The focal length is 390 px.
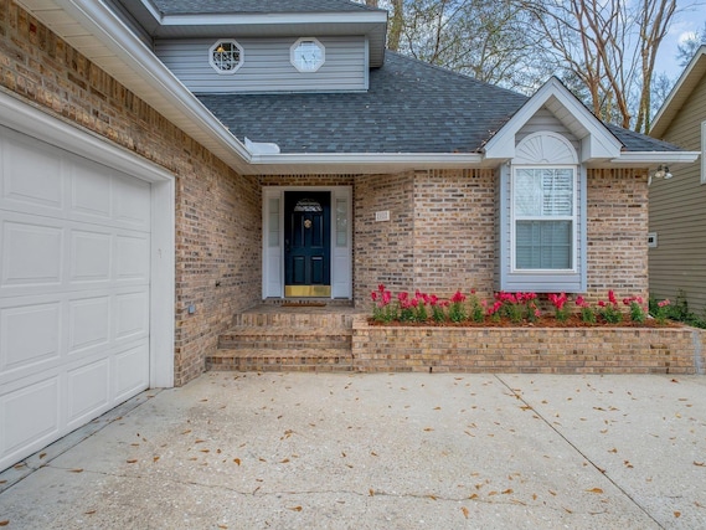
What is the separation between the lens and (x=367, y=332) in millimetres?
5042

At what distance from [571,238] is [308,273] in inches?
174

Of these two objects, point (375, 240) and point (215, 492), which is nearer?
point (215, 492)

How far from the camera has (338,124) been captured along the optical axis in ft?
21.8

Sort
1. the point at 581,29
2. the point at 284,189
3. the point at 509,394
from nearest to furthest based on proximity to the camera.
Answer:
the point at 509,394 → the point at 284,189 → the point at 581,29

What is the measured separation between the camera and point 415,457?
2838 mm

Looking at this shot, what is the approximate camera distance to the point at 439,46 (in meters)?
13.3

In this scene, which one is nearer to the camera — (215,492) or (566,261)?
(215,492)

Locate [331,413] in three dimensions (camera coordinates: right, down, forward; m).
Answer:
(-0.19, 1.37, 3.64)

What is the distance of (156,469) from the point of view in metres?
2.67

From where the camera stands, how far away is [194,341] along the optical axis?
463 cm

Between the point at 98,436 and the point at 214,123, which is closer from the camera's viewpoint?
the point at 98,436

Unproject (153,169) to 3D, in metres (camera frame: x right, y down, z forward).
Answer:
(-1.95, -0.93, 3.87)

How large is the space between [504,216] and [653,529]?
4.23 m

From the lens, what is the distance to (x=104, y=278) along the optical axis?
139 inches

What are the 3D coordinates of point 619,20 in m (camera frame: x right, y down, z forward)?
(8.38, -7.68, 12.35)

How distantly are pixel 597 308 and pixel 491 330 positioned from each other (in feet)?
7.16

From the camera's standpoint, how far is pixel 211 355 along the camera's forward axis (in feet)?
16.6

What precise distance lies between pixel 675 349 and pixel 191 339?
19.5ft

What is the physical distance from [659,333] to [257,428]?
16.3 ft

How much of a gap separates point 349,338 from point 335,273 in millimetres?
2135

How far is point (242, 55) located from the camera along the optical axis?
7.90 meters

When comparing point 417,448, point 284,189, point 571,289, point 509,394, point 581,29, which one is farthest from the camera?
point 581,29
